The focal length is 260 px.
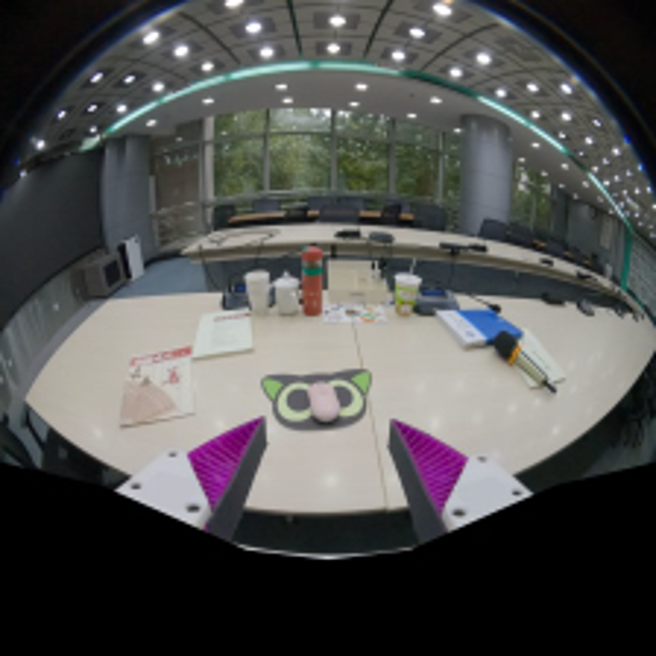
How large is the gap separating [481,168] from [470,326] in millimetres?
3939

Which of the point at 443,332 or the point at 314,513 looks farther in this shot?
the point at 443,332

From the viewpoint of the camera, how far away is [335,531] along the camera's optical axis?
0.839 meters

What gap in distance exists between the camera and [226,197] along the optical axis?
4.534m

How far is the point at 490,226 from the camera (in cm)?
300.7

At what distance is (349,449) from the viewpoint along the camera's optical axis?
1.406ft

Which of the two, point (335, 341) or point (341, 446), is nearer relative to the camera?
point (341, 446)

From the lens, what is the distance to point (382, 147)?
14.233 ft

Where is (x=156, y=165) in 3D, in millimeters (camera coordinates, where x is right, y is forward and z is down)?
(-3696, 3653, -3478)

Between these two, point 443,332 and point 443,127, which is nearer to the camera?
point 443,332

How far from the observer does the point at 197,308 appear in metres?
0.899

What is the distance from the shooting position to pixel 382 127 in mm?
4066

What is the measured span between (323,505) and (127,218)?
5.238m

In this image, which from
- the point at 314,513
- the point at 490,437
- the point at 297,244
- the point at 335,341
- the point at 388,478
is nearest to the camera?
the point at 314,513

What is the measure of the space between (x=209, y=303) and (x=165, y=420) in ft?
1.918

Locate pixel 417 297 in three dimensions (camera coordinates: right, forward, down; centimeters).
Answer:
(32.8, 90.6, -11.0)

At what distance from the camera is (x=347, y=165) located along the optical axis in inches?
178.11

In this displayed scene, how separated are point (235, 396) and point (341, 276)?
607mm

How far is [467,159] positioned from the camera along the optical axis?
125.68 inches

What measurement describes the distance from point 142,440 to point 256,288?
0.573m

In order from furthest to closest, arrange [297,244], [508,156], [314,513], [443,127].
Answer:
[443,127] > [508,156] > [297,244] > [314,513]

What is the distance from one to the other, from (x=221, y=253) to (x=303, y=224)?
118.0 cm

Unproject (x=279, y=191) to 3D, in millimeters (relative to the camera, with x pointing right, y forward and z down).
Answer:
(-992, 4646, -2755)
